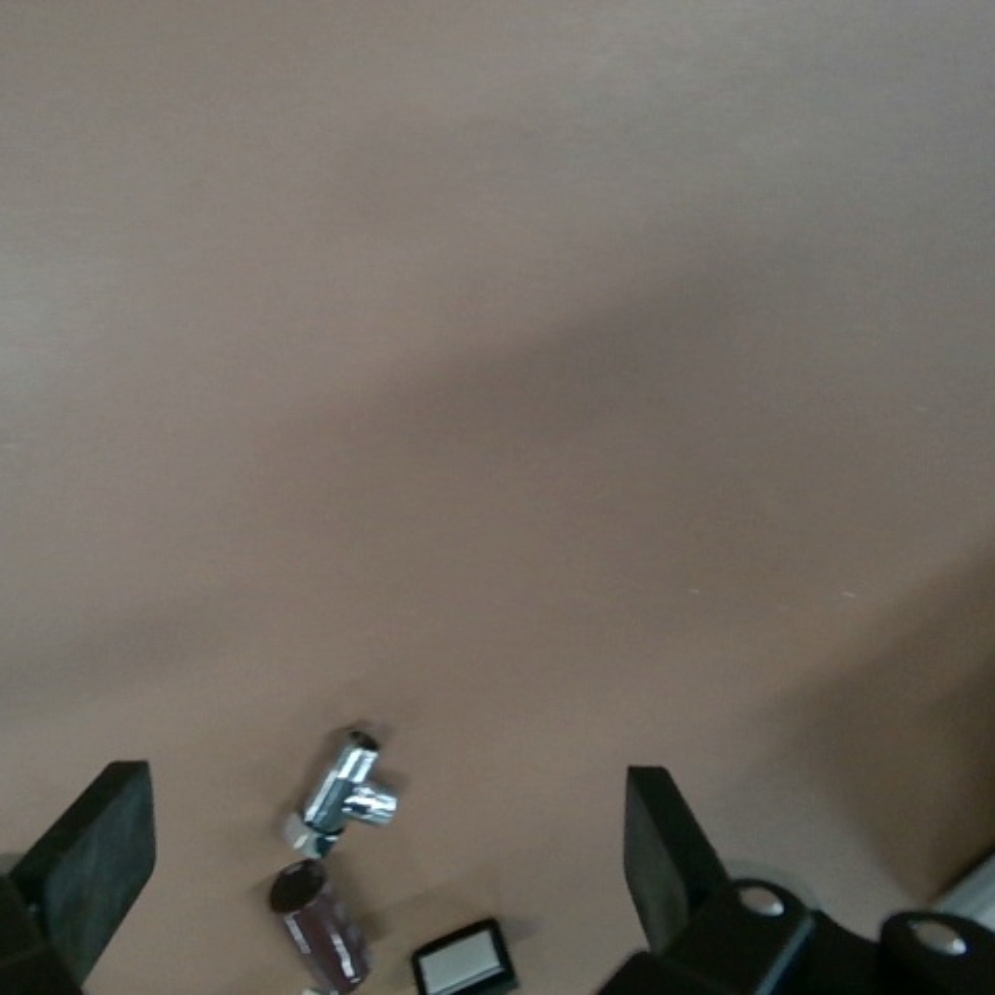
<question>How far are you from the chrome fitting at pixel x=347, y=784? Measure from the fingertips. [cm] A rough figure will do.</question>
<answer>21 centimetres</answer>
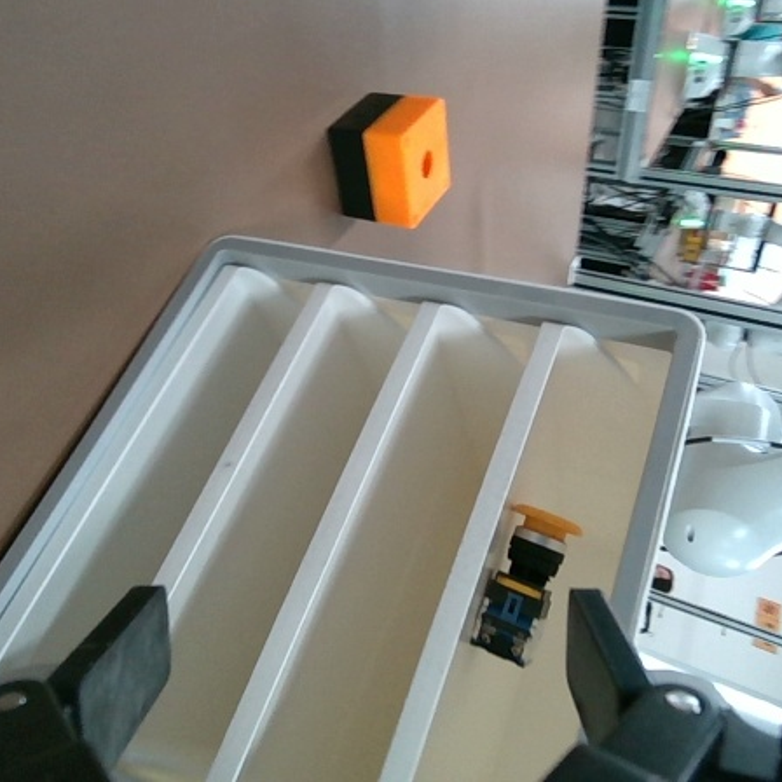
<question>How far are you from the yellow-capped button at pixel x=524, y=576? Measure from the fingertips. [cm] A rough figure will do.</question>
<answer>20 centimetres</answer>
